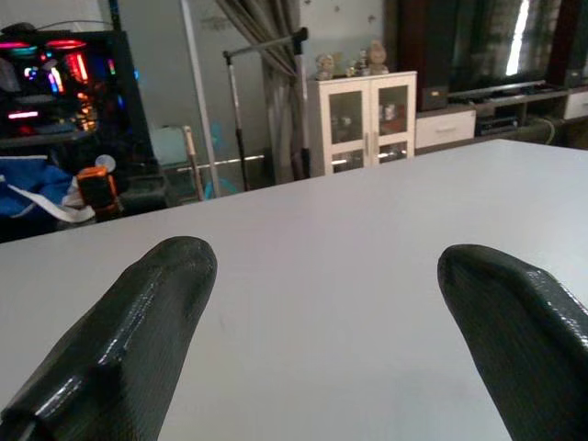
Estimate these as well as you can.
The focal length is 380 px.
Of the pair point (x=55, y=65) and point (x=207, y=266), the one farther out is point (x=55, y=65).
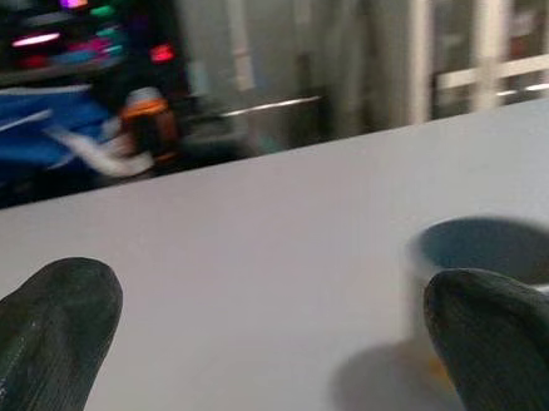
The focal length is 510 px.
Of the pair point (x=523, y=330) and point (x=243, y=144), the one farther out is point (x=243, y=144).
